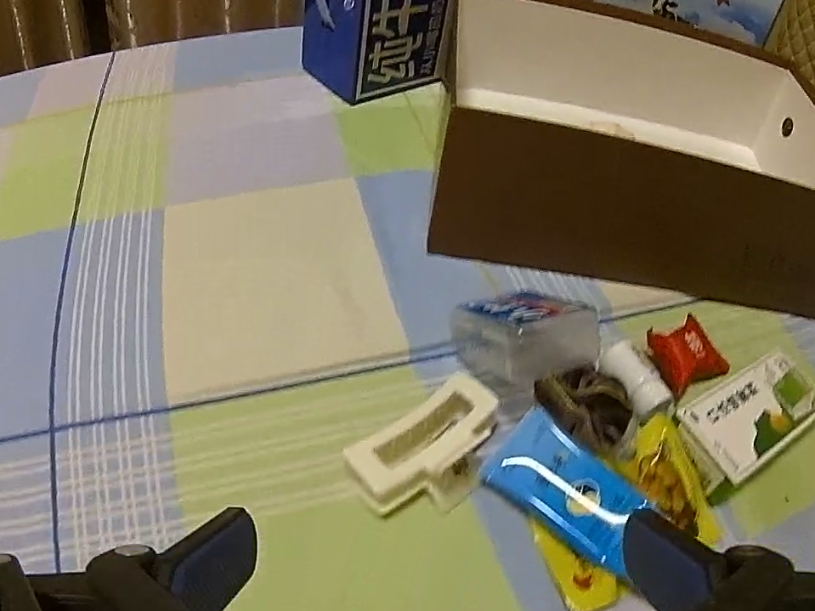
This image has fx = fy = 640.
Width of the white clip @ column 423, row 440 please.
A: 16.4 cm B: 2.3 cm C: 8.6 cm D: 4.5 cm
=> D
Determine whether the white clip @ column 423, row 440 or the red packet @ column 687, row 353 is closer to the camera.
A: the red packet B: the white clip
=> B
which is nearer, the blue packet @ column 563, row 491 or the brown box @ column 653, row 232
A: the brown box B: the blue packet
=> B
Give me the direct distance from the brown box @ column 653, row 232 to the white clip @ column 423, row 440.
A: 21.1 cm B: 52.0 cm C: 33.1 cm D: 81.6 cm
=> A
